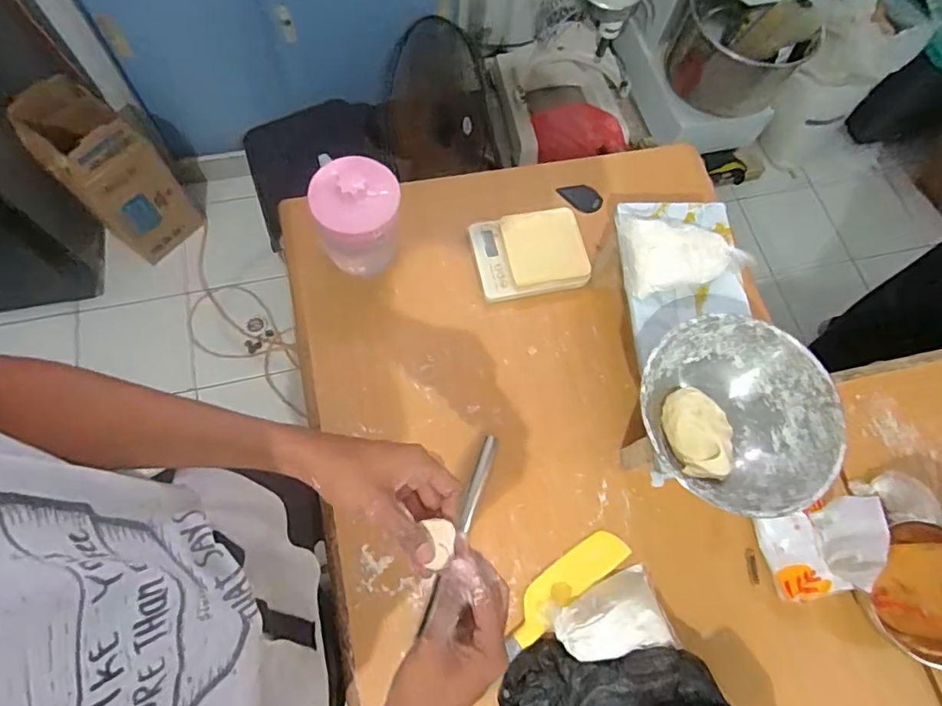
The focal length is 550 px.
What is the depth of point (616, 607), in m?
0.653
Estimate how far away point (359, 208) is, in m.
0.728
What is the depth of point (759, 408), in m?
0.583
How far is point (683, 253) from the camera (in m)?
0.696
